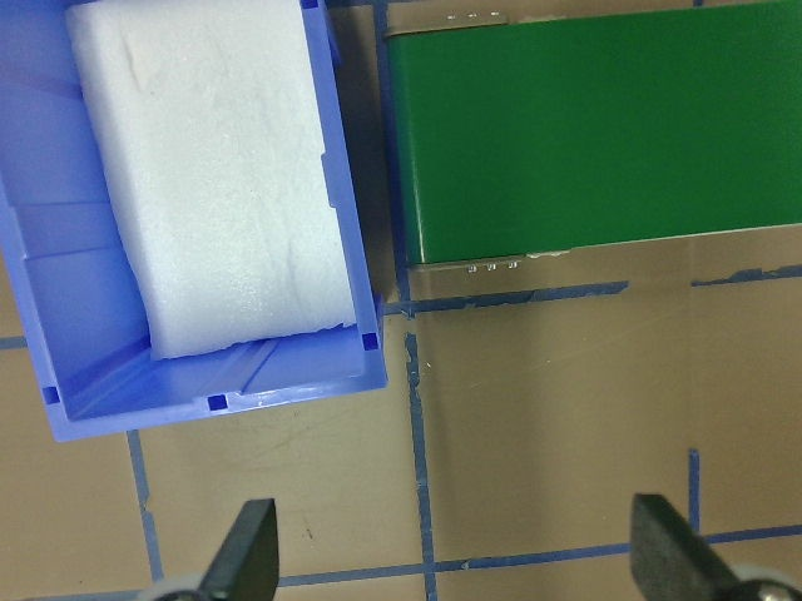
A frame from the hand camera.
<question>Tell me the sideways offset of the white foam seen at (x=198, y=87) relative to the end effector.
[a] right by 161 millimetres [b] left by 161 millimetres</question>
<answer>[b]</answer>
<question>Question for the scene: gripper goes 600 millimetres ahead in its facing direction — is the white foam still beyond it?
[a] No [b] Yes</question>
<answer>[a]</answer>
<question>In the wrist camera image, does the gripper need to move up or down to point straight at the white foam?
[a] up [b] down</question>
<answer>[a]</answer>
